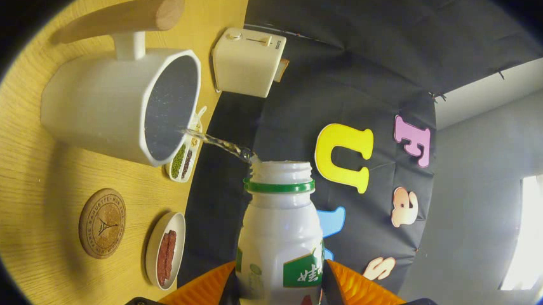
point 188,242 observed depth ... 722 millimetres
farther from camera (the cream toaster near 248,61 vs point 195,274) ... point 195,274
front-most of the white bottle near 280,262, point 285,118 ... the white bottle near 280,262
extra depth of point 354,190 over the white cup near 121,103 ... 815 millimetres
point 358,290 vs point 242,129 farther ... point 242,129
point 434,81 distance from viewpoint ... 1000 millimetres
3D dist the white cup near 121,103 to the white bottle near 280,262 ... 119 millimetres
